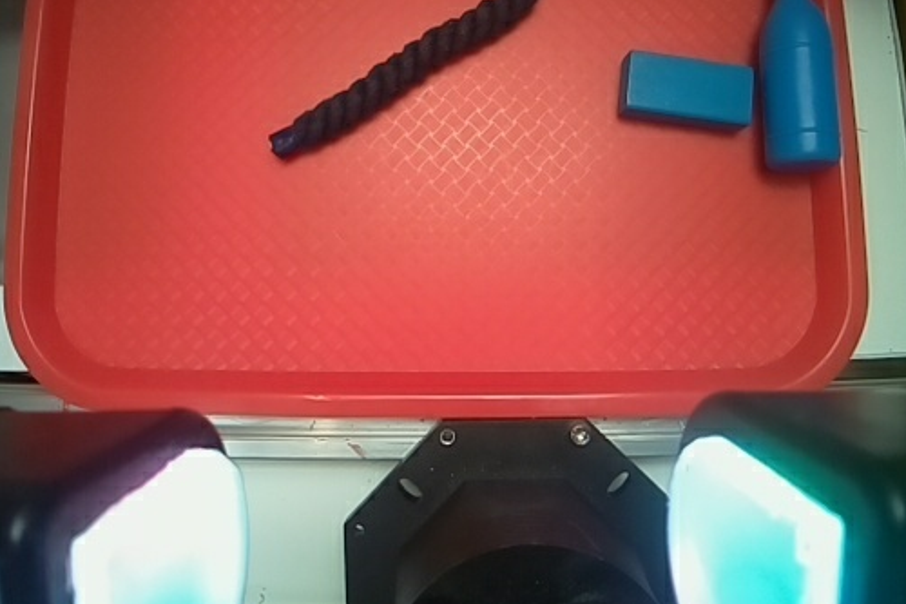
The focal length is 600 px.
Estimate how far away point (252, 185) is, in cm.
29.3
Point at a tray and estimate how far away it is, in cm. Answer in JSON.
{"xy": [424, 332], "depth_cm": 28.5}
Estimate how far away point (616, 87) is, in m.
0.295
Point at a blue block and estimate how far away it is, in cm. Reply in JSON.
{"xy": [684, 89], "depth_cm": 28.1}
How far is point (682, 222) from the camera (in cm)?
28.8
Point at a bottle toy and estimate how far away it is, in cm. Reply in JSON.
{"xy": [796, 82], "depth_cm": 26.8}
